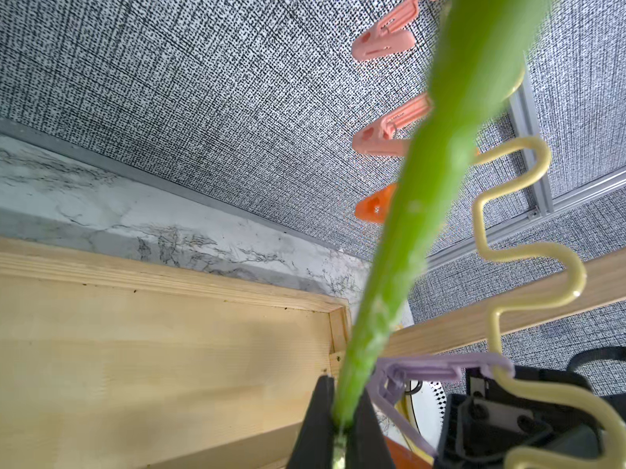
measured depth of the point at (312, 129): 0.434 m
real distance the point at (216, 188) to the point at (188, 271): 0.198 m
3D dist the point at (312, 129) to the point at (479, 177): 0.403 m
spatial distance the point at (452, 344) to the point at (274, 394): 0.272 m
